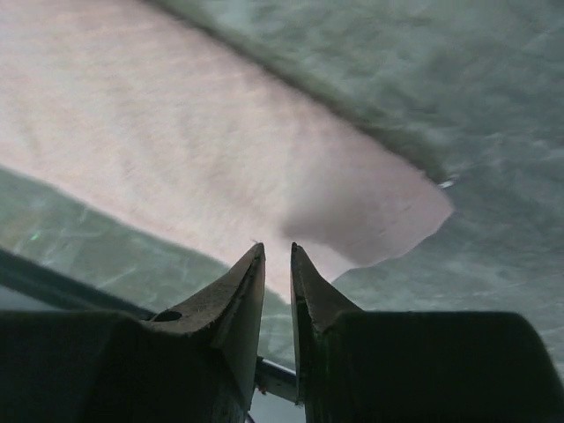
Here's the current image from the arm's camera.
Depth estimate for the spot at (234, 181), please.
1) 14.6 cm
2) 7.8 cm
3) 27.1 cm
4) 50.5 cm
1)
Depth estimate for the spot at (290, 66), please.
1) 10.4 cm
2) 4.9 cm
1)
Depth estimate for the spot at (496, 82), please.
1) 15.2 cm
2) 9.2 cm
2)
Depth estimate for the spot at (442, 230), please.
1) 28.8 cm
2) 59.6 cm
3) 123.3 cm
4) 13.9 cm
4)
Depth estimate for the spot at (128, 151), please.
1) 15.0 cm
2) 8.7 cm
1)
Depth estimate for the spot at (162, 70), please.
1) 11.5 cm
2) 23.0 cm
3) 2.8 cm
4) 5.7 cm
1)
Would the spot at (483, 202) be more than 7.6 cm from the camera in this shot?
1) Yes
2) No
1)
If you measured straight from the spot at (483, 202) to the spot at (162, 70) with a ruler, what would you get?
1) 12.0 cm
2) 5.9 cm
1)
